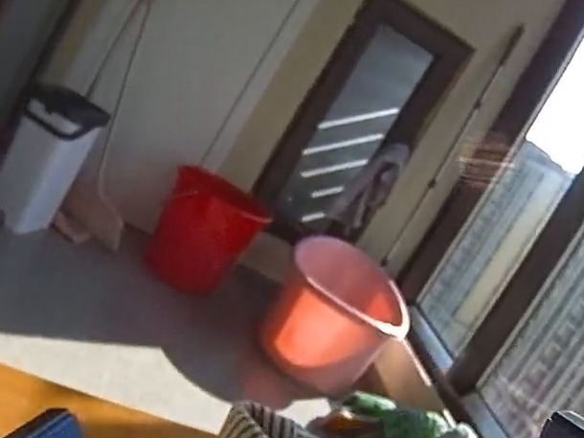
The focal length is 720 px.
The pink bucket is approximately 0.36 meters in width.
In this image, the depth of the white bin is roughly 1.97 meters.
